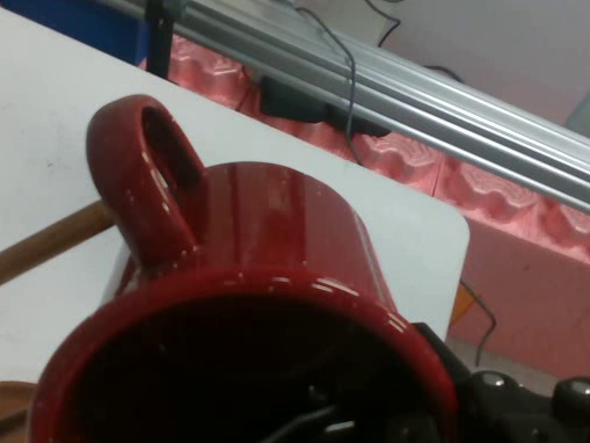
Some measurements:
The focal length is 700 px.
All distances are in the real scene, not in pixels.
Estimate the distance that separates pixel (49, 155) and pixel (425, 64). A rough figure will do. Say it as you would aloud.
Sixty-four centimetres.
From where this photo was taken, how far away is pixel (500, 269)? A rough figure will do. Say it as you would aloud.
One hundred ten centimetres.
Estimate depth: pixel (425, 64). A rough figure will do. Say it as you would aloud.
One hundred five centimetres.
